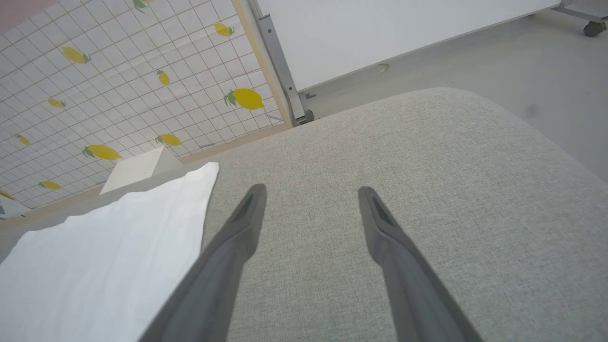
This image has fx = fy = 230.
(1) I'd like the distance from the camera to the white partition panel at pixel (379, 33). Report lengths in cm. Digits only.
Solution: 87.8
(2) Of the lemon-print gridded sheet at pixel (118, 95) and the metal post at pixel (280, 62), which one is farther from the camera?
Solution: metal post
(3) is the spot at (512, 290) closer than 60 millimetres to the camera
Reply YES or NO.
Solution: NO
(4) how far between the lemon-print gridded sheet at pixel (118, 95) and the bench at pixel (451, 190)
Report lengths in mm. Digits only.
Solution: 923
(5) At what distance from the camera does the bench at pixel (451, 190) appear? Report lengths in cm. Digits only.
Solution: 20.6
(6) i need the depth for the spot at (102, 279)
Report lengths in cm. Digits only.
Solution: 23.5
